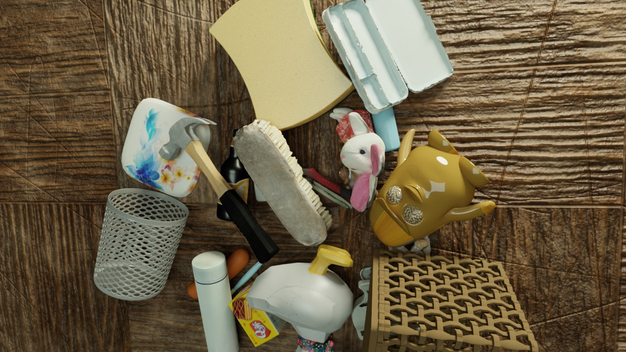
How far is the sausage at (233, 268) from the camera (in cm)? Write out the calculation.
Opposite edges: (190, 296), (248, 252)
Actual span across the line of sight ≈ 15.5 cm
Apparent span = sqrt((248 - 190)^2 + (296 - 252)^2) = 73 px
Focal length ≈ 450 px
Distance from the camera = focal length * actual span / apparent span = 450 * 15.5 / 73 = 95.5 cm
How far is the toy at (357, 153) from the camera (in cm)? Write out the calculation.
Opposite edges: (337, 108), (362, 212)
Actual span across the line of sight ≈ 19.1 cm
Apparent span = sqrt((362 - 337)^2 + (212 - 108)^2) = 107 px
Distance from the camera = focal length * actual span / apparent span = 450 * 19.1 / 107 = 80.3 cm
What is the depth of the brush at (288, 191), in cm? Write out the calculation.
Opposite edges: (248, 125), (320, 244)
Actual span across the line of sight ≈ 26.2 cm
Apparent span = sqrt((320 - 248)^2 + (244 - 125)^2) = 139 px
Distance from the camera = focal length * actual span / apparent span = 450 * 26.2 / 139 = 84.8 cm
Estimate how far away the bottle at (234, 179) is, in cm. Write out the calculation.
Opposite edges: (233, 140), (226, 220)
Actual span across the line of sight ≈ 16.3 cm
Apparent span = sqrt((233 - 226)^2 + (220 - 140)^2) = 80 px
Distance from the camera = focal length * actual span / apparent span = 450 * 16.3 / 80 = 91.7 cm
